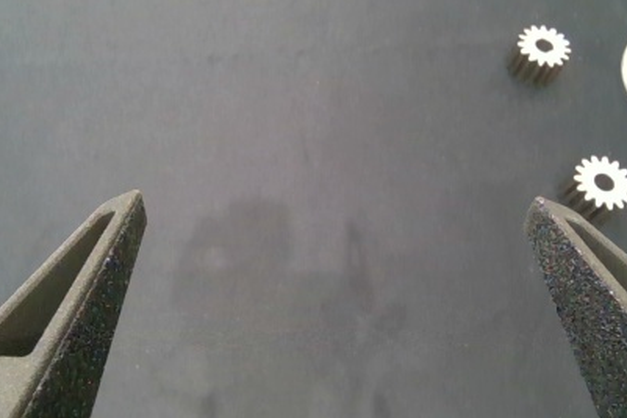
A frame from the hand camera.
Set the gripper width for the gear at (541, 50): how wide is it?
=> 3.9 centimeters.
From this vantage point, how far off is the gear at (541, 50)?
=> 40.7 centimeters.
